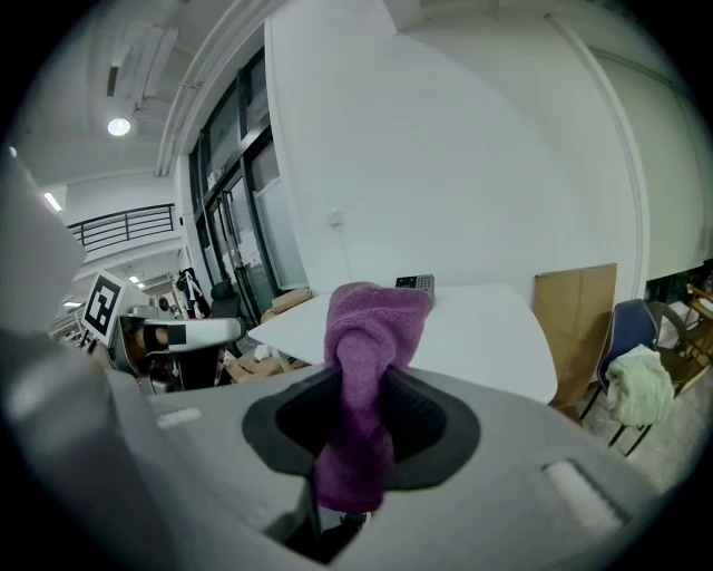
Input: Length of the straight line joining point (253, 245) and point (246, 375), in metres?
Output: 1.772 metres.
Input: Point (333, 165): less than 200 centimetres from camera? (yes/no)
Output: Yes.
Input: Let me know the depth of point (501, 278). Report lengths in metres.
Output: 0.736 metres.
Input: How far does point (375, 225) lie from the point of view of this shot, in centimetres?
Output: 97.1 centimetres.
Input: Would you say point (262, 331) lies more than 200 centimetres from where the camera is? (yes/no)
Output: No.
